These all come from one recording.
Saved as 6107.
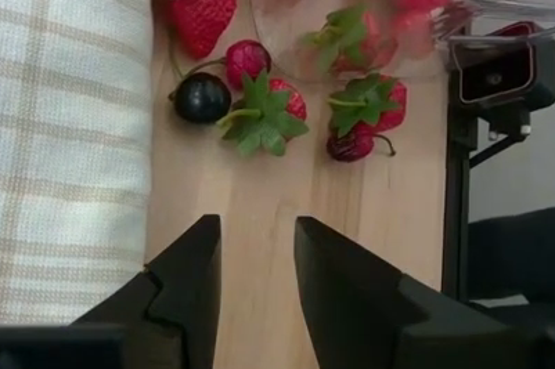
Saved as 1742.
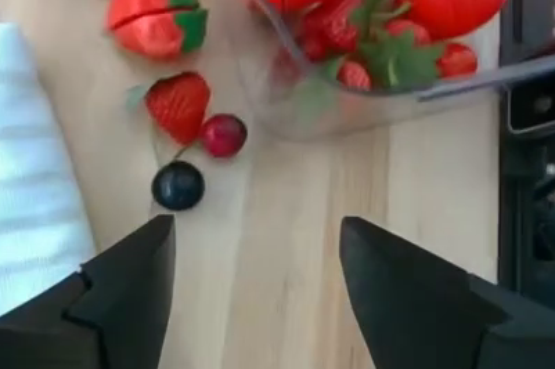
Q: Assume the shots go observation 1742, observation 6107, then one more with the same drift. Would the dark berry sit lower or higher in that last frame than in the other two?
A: higher
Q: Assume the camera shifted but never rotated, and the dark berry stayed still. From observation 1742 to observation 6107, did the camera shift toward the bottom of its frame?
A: yes
